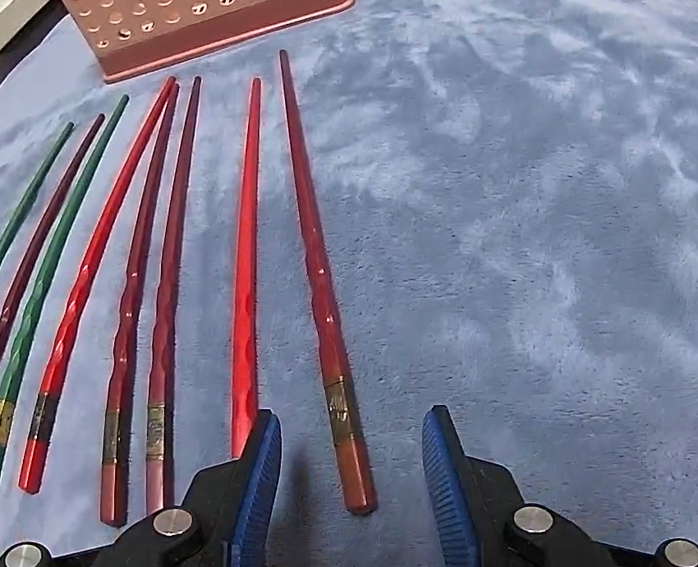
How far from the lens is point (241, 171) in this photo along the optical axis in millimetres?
220

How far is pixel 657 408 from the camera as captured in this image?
12.3cm

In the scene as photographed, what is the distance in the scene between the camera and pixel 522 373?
14.0 centimetres

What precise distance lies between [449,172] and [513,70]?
2.95 inches

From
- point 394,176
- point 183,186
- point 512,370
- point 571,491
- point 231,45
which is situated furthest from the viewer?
point 231,45

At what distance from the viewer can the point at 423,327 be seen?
156mm

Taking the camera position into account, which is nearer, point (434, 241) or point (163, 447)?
point (163, 447)

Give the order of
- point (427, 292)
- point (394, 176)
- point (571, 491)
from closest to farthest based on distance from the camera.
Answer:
point (571, 491), point (427, 292), point (394, 176)

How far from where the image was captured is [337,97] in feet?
0.764

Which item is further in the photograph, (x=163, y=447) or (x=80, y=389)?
(x=80, y=389)

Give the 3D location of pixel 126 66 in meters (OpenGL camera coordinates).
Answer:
(-0.156, 0.153, -0.310)

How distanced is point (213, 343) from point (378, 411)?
0.207 feet

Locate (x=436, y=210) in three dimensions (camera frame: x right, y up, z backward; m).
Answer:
(0.032, 0.026, -0.182)

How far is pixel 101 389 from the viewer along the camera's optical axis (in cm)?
17.1

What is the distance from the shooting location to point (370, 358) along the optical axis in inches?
6.09

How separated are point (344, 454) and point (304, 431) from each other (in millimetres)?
16

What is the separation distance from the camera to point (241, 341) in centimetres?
16.6

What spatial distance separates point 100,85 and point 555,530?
1.238 ft

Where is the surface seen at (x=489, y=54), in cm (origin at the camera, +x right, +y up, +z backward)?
(6.9, 11.4, -22.7)

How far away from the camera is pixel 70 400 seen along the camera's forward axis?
17.1 cm

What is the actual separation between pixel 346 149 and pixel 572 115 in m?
0.098

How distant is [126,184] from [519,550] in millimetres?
232

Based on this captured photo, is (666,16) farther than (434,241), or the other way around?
(666,16)
